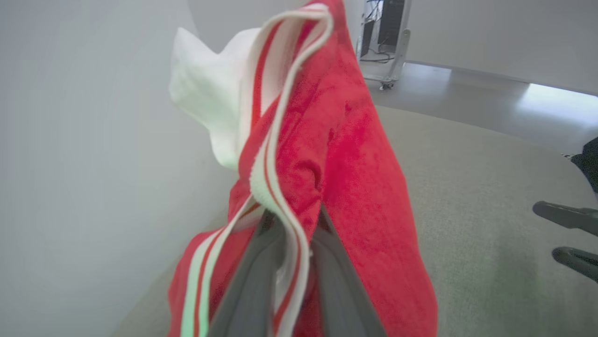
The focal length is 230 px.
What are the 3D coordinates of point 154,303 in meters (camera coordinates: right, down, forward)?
(-0.167, 0.146, 0.259)

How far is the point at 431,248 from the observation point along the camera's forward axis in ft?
0.936

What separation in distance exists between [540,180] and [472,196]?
0.148 metres

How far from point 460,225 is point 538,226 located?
0.394 feet

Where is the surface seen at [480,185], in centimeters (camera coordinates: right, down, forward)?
(29.7, 1.2, 36.6)

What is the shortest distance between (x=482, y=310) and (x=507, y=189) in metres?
0.227

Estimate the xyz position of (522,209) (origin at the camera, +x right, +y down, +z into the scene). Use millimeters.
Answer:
(340, 48, 333)

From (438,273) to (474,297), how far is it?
4.2 centimetres

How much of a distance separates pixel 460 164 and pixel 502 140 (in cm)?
13.0

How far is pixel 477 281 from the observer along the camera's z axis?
25.8cm

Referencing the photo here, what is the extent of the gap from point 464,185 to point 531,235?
0.355 feet

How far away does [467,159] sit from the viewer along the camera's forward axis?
1.337ft

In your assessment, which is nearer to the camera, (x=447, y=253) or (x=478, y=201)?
(x=447, y=253)

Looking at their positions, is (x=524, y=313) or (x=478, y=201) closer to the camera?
(x=524, y=313)

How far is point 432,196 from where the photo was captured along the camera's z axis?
1.143 feet

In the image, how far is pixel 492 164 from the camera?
0.398 m

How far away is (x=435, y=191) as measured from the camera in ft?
1.172

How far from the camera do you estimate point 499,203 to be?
342mm

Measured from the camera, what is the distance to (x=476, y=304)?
24.1 cm

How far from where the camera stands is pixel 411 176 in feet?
1.255
